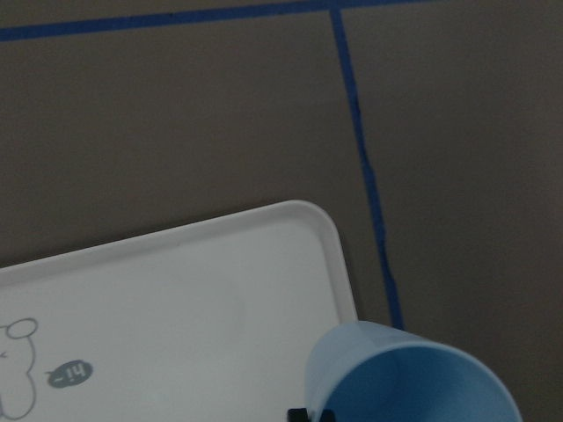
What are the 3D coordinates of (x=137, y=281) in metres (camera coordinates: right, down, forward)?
(-0.104, 0.049, 0.295)

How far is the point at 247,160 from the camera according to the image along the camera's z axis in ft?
1.05

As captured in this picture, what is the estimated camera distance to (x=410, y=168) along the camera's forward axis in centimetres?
34.8

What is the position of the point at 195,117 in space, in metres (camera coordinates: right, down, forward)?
(-0.066, -0.074, 0.315)

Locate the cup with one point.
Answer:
(413, 379)

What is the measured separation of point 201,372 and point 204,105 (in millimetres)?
201

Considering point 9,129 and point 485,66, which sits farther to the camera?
point 485,66

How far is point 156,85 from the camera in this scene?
312 mm

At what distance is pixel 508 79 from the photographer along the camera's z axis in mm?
375

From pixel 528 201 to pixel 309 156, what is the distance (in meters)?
0.21

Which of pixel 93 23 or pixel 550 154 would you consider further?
pixel 550 154

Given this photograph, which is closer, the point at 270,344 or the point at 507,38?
the point at 270,344

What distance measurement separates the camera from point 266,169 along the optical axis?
1.059 ft

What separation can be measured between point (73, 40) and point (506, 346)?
0.43 metres

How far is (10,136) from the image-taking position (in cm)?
28.8

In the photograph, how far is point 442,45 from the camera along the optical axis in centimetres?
36.4

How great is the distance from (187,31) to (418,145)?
0.691ft

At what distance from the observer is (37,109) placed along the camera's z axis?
293 millimetres
